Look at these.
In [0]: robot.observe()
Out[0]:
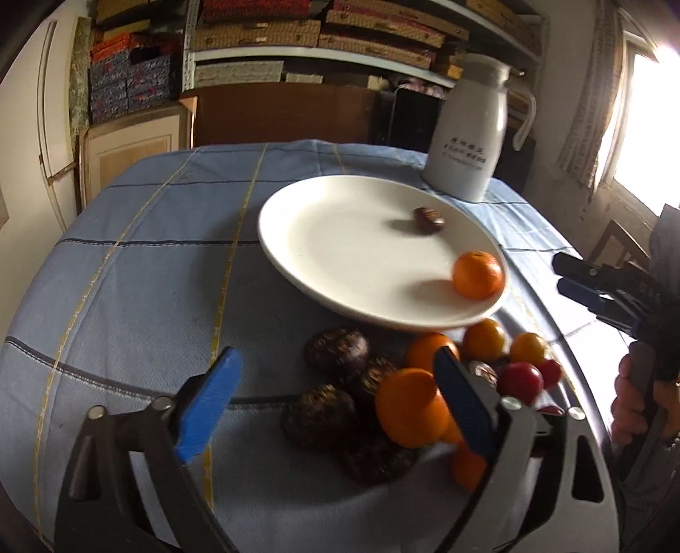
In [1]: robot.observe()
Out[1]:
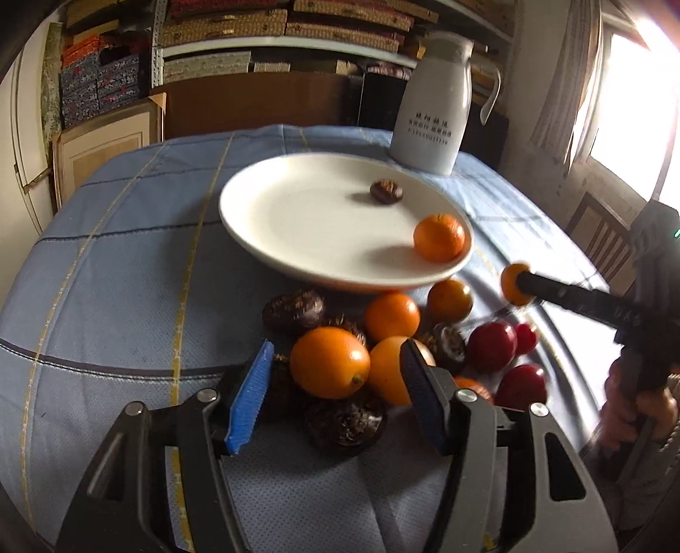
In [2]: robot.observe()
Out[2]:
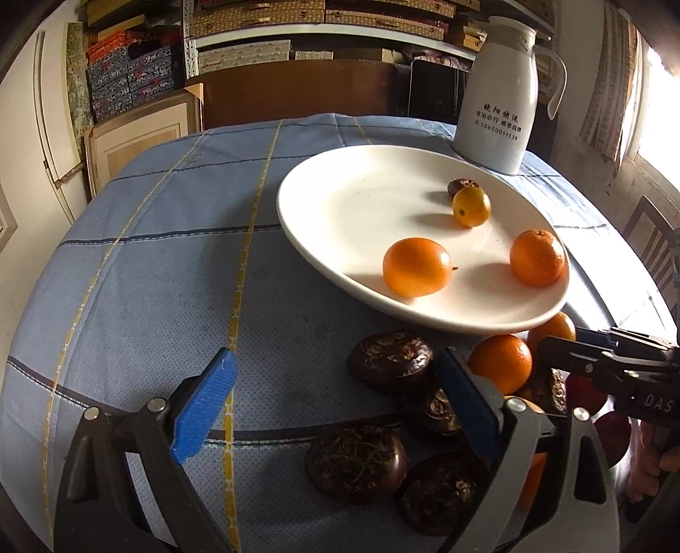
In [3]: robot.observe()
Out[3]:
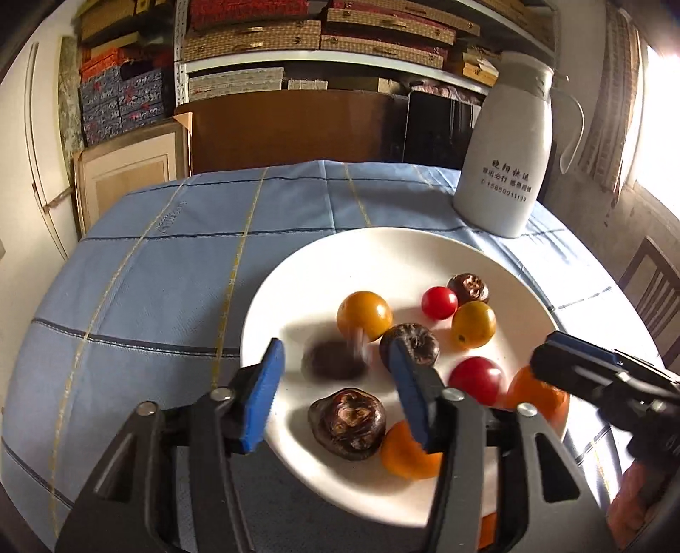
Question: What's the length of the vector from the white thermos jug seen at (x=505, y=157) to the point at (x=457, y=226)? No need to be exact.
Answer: 13 centimetres

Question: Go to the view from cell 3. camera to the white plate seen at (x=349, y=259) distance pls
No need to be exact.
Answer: 24 centimetres

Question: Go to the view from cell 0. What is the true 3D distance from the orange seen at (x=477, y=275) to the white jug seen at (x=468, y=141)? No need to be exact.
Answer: 32 centimetres

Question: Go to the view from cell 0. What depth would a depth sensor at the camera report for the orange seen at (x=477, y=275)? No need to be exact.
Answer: 20 centimetres

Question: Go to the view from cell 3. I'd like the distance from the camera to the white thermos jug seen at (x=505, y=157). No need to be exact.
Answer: 28 centimetres

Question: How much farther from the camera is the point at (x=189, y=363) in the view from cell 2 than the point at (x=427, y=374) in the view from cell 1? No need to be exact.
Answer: 5 centimetres

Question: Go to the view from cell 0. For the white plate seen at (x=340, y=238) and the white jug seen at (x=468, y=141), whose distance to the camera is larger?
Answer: the white jug

